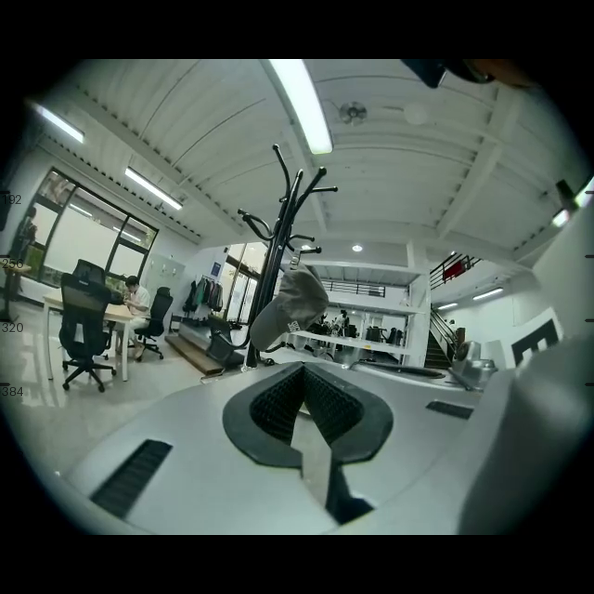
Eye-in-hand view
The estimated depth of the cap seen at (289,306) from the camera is 1 foot.
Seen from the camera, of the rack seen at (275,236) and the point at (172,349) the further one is the point at (172,349).
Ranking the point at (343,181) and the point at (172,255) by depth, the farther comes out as the point at (172,255).
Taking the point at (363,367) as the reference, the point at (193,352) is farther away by 6 feet.
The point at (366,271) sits 5 feet from the camera.
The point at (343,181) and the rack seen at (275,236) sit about 5 feet from each other.
